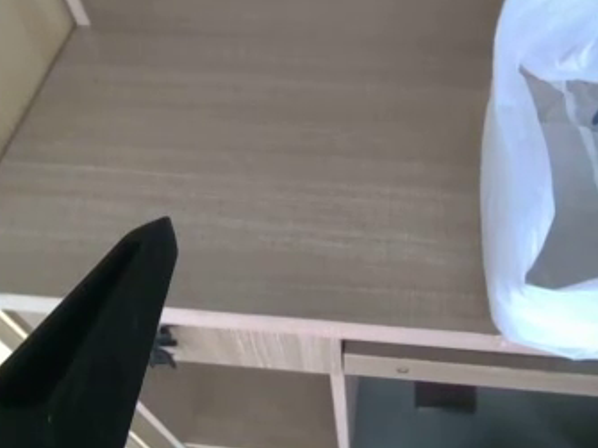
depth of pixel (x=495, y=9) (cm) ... 64
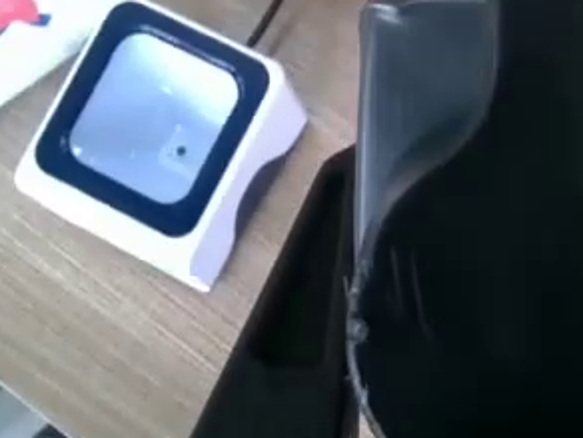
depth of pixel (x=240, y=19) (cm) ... 38
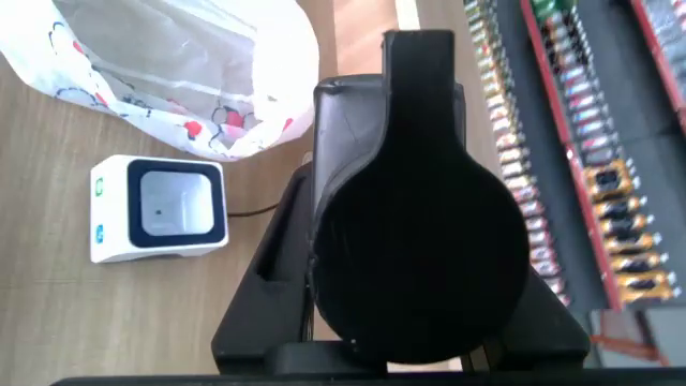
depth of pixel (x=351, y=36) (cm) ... 72
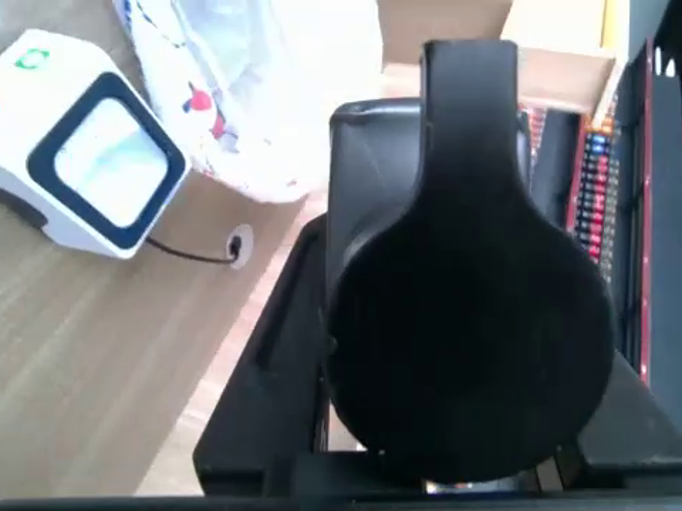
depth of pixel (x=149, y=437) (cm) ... 49
